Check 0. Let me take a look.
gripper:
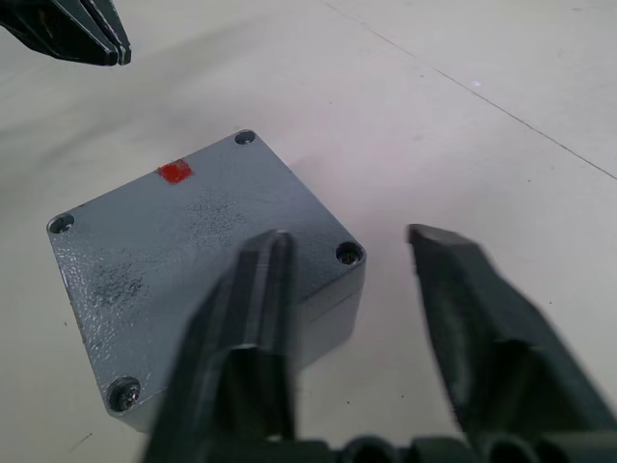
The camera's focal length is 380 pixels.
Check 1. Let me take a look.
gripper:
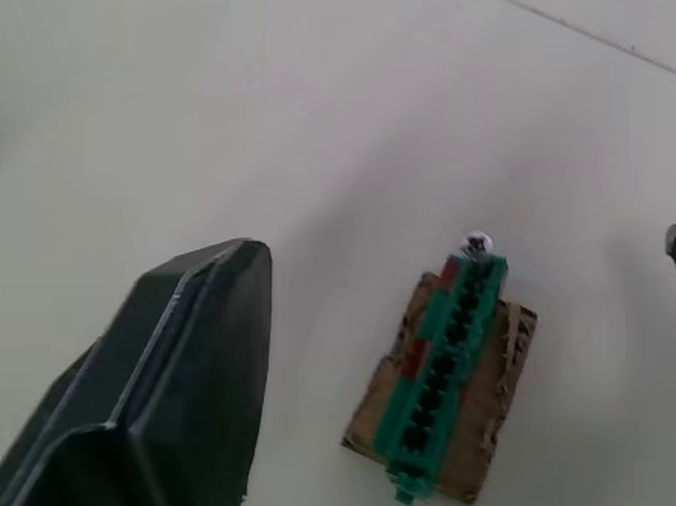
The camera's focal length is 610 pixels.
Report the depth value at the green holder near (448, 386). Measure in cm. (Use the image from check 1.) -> 11.0
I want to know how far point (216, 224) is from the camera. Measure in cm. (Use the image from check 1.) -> 14.5
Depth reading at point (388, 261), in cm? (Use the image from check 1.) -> 13.7
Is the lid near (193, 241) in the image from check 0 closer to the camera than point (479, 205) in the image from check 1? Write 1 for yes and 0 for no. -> 1
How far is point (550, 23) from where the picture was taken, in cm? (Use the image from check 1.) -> 16.8
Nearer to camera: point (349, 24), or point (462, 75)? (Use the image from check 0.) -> point (462, 75)
